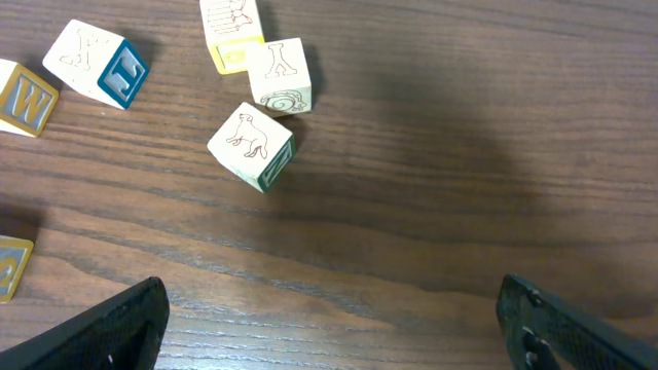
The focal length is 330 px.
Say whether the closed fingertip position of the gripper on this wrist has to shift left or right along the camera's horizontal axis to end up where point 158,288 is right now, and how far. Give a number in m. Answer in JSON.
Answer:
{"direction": "left", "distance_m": 0.046}

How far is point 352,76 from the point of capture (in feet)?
0.673

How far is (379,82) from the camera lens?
205mm

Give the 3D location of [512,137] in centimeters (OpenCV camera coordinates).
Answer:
(11.3, -2.8, 20.1)

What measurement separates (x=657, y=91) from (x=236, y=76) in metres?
0.269

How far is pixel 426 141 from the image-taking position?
7.75 inches

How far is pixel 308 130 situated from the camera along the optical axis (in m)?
0.194

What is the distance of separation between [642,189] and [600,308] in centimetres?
7.8

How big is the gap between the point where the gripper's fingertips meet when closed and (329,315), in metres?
0.081

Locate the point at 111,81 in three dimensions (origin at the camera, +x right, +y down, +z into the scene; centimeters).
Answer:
(-11.2, -5.3, 17.3)

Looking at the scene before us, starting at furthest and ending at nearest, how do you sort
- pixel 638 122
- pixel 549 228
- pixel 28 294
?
1. pixel 638 122
2. pixel 549 228
3. pixel 28 294

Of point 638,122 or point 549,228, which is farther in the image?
point 638,122

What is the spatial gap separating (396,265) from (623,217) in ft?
0.454

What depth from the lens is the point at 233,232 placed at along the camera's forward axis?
17.7cm

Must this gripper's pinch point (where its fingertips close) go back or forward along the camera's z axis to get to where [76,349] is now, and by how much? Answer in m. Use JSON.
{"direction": "back", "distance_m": 0.032}

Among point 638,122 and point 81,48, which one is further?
point 638,122

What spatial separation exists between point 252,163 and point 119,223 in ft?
0.270

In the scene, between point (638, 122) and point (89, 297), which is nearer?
point (89, 297)

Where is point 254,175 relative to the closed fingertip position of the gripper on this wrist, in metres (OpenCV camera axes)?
(-0.033, -0.039, 0.061)

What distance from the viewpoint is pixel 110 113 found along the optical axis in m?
0.190

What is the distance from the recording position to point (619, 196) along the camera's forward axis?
195mm

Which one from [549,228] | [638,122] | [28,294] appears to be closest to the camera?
[28,294]

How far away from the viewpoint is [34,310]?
0.162 metres

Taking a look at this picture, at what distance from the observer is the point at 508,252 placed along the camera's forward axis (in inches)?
7.19

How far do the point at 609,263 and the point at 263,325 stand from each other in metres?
0.192

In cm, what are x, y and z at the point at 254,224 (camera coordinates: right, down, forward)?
(-3.8, 2.2, 17.8)

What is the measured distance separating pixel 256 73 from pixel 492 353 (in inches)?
7.33
